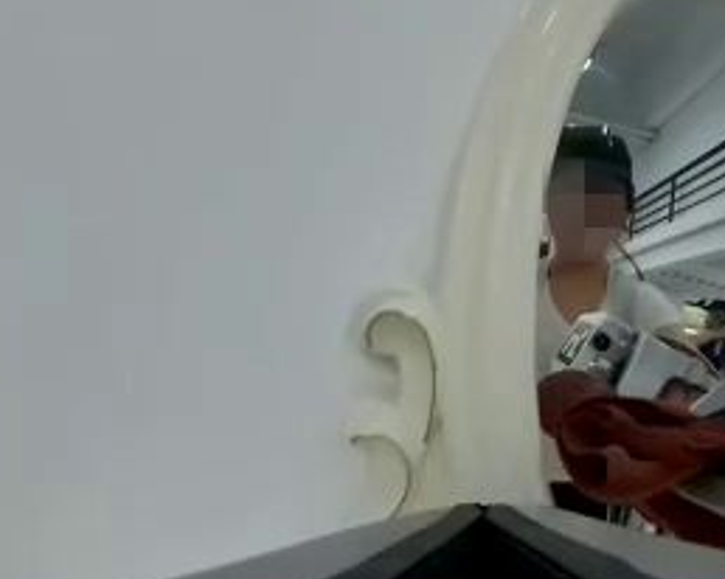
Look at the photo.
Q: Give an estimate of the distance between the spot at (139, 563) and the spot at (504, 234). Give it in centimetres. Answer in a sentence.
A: I get 29.0 centimetres.
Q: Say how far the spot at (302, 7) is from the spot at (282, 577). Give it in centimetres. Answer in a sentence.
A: My estimate is 27.3 centimetres.
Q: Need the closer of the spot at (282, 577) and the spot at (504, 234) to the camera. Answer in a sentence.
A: The nearer one is the spot at (282, 577).
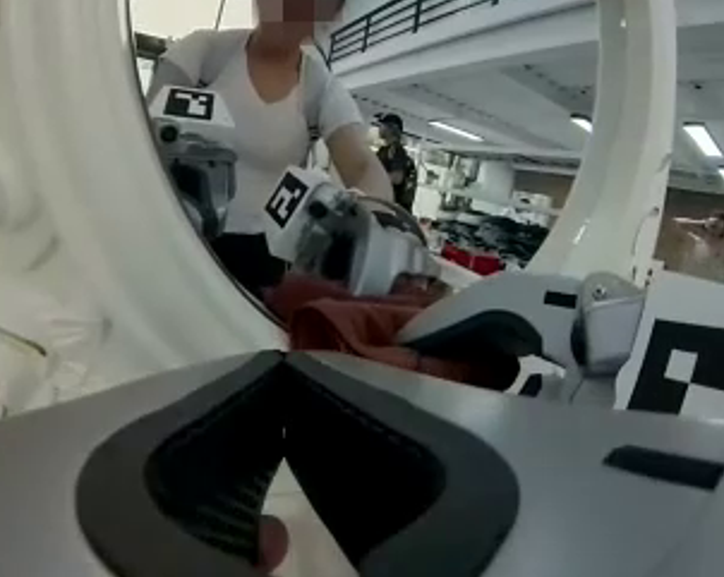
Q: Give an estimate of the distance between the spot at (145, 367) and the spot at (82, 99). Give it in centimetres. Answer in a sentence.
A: I get 12.8 centimetres.
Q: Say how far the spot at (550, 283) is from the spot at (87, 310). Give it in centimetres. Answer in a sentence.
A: My estimate is 20.9 centimetres.
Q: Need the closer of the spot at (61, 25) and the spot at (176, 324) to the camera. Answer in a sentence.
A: The nearer one is the spot at (61, 25).
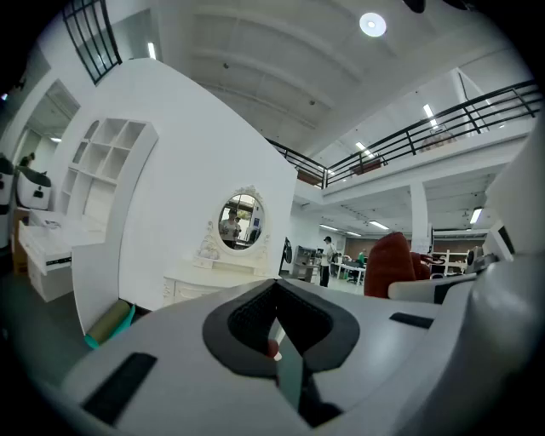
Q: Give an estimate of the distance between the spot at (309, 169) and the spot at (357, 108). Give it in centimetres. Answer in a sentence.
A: I get 244.2 centimetres.
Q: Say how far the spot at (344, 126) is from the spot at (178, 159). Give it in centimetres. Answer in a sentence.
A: My estimate is 451.1 centimetres.
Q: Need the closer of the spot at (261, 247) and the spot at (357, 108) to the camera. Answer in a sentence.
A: The nearer one is the spot at (261, 247).
